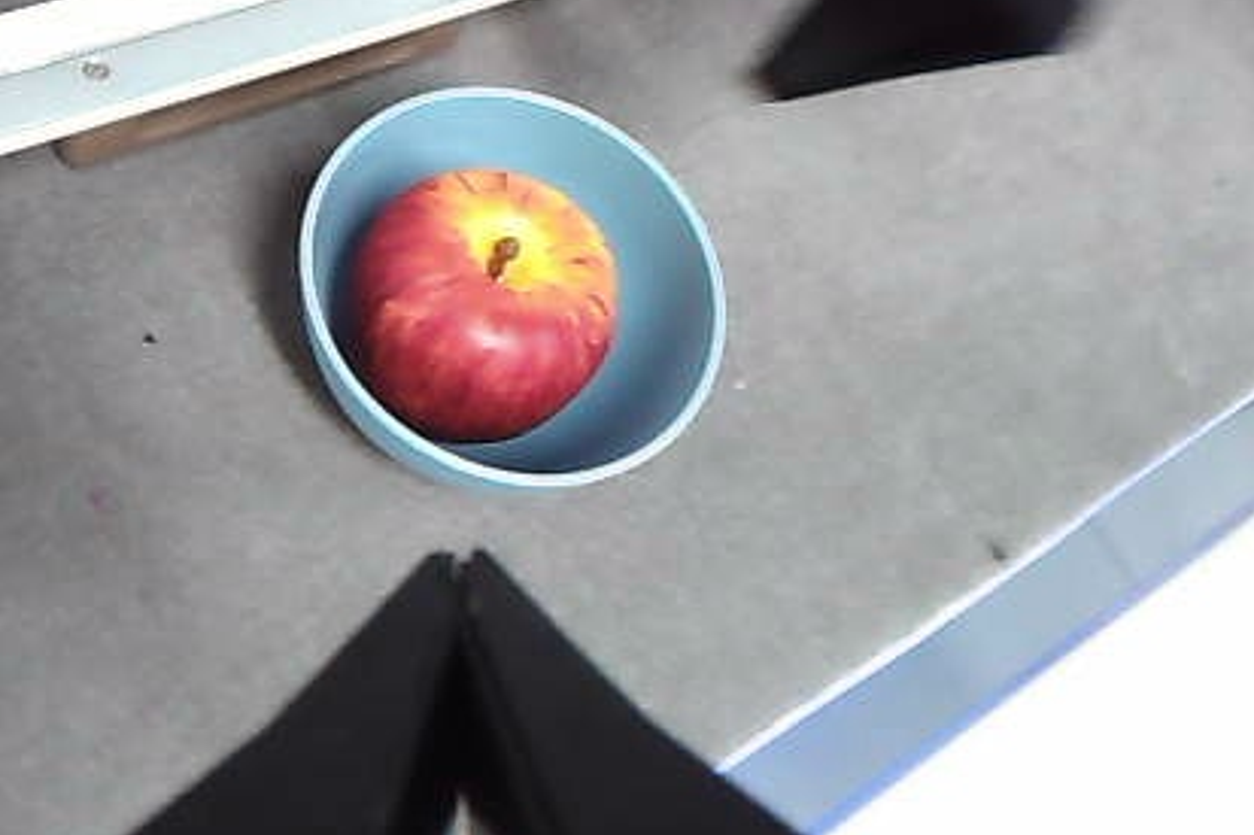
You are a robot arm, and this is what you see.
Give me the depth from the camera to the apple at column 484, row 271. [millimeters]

About 357 mm from the camera.

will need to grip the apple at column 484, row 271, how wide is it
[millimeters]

Best guess: 69 mm.

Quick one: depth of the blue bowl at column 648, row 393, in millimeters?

Somewhere near 381 mm.

